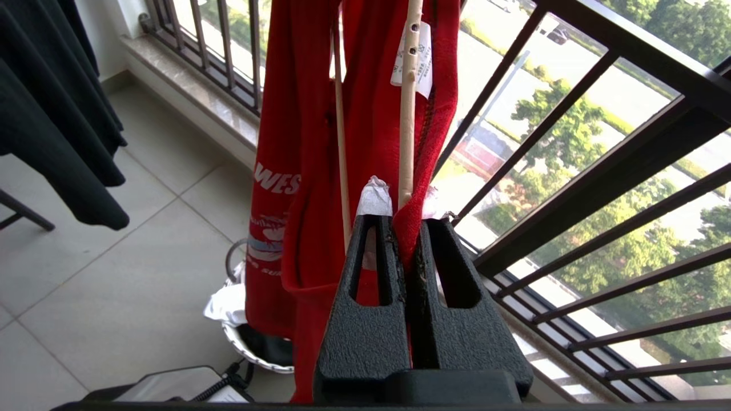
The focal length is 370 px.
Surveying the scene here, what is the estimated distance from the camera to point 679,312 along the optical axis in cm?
80.2

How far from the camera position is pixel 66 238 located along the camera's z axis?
1.273 meters

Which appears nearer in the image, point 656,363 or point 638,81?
point 638,81

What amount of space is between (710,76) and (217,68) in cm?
139.1

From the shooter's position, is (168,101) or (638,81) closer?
(638,81)

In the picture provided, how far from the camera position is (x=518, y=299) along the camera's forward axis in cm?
108.0

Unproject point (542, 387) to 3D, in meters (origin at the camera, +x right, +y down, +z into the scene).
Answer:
(0.516, 0.526, 1.073)

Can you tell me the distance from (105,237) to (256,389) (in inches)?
30.06

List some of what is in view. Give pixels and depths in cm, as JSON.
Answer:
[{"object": "laundry basket", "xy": [252, 349], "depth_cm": 97.8}]

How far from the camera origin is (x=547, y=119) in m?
0.737

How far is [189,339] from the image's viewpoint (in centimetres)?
118.2

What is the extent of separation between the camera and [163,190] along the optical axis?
1.414 meters

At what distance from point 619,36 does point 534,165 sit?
348mm

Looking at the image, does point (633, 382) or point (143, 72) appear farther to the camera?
point (143, 72)

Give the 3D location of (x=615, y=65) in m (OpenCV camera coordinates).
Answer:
(0.411, -0.236, 0.600)

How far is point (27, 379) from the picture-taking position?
1065 millimetres

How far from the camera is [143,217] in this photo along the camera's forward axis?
4.439ft

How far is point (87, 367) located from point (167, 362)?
0.744ft
